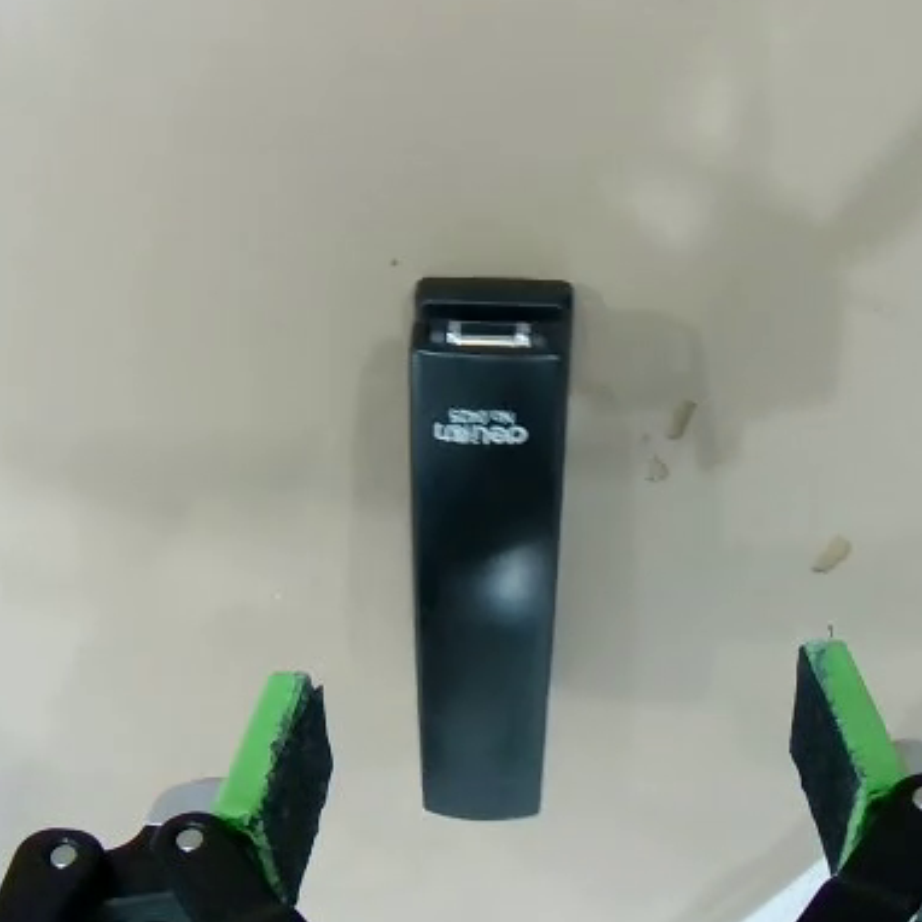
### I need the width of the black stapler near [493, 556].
2.8 centimeters

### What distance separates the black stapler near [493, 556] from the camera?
16.3 centimeters

